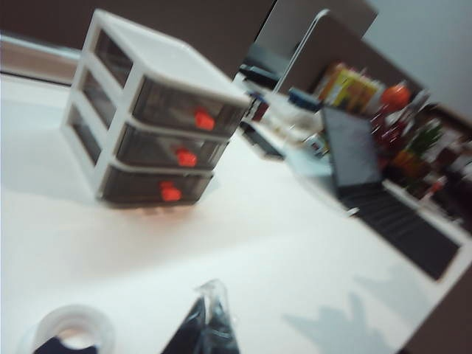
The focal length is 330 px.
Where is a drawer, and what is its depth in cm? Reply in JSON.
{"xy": [155, 121], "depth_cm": 32.7}
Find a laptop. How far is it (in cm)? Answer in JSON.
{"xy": [353, 150], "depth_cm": 79.6}
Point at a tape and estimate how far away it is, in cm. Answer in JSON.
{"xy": [69, 332], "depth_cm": 23.3}
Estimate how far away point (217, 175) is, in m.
0.55
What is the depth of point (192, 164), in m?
0.37
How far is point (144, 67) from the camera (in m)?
0.31
